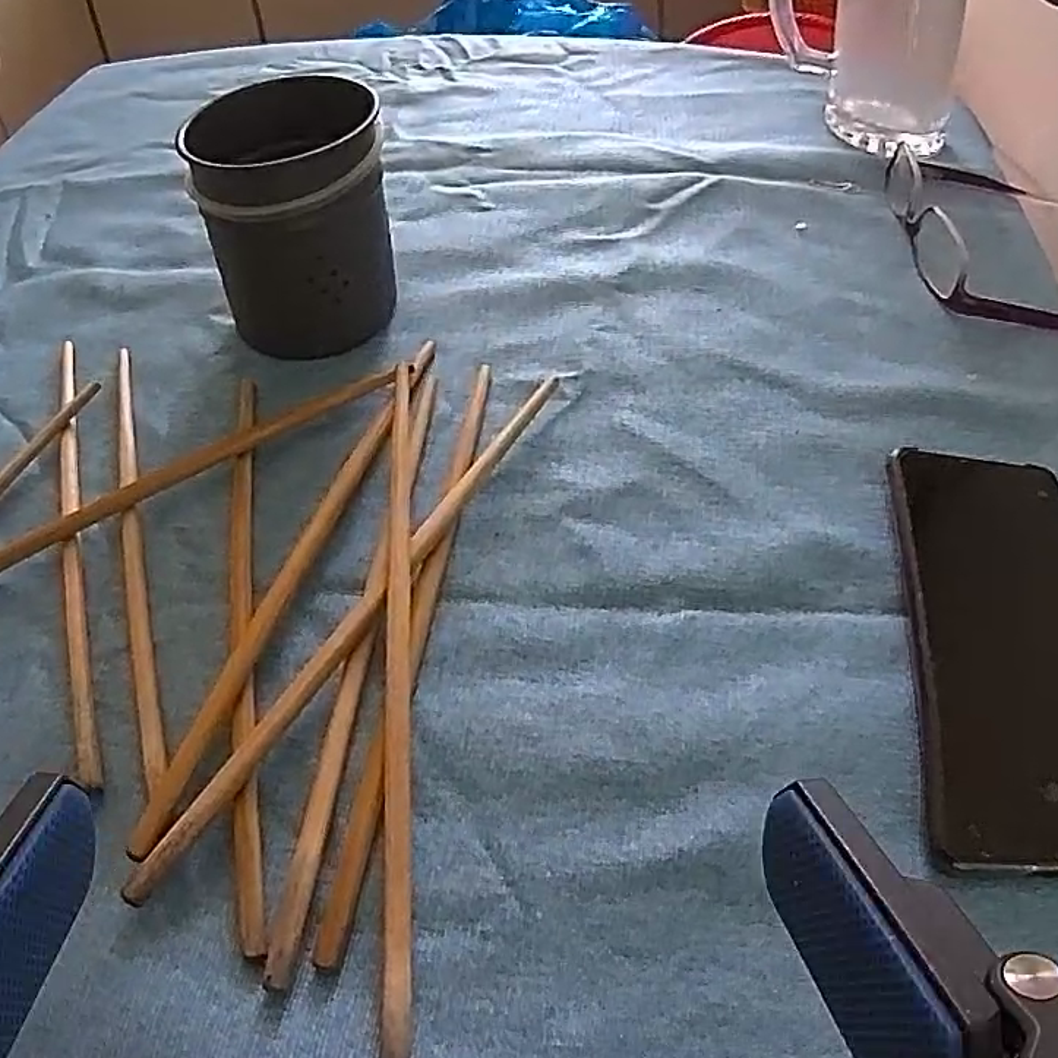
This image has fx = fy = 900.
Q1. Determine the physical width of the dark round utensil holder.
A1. 7 cm

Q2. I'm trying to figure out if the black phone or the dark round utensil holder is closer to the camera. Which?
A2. the black phone

